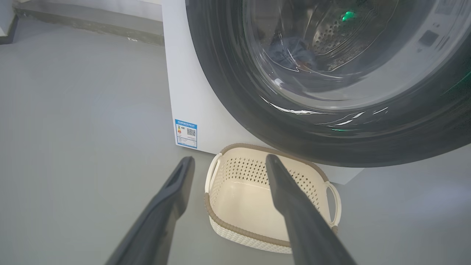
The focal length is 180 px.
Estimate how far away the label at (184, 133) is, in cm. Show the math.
Physical size ≈ 6.5 cm
Edges: (176, 133), (197, 133)
Apparent size = 197 - 176 = 21 px
Distance = focal length × physical size / apparent size = 180 × 6.5 / 21 = 55.7 cm
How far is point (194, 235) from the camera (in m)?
0.421
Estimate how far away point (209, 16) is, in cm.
29.8
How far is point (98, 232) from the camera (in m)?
0.392
